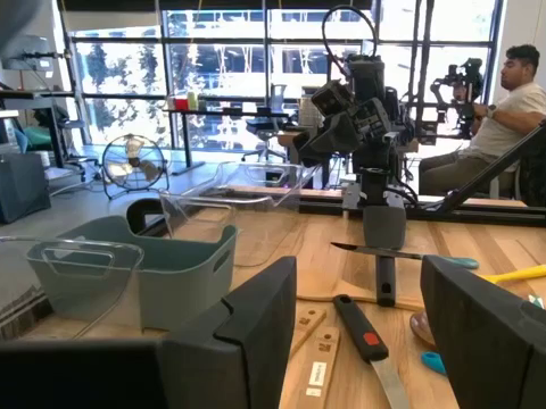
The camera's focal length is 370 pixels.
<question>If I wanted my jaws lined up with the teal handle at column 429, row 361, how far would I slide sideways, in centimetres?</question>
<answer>That's 8.6cm right.</answer>
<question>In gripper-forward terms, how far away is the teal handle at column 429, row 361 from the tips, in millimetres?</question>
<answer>The teal handle at column 429, row 361: 185mm.</answer>
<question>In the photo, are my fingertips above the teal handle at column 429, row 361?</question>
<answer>Yes.</answer>
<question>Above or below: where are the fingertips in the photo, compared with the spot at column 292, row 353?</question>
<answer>The fingertips appear above the spot at column 292, row 353 in the photo.</answer>
